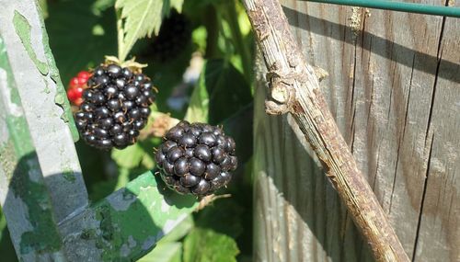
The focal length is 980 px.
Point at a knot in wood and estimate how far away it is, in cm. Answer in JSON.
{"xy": [280, 93], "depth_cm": 25.4}
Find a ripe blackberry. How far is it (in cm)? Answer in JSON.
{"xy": [114, 107], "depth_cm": 29.9}
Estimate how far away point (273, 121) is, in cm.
28.2
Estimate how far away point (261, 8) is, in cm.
25.4
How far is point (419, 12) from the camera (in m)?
0.241
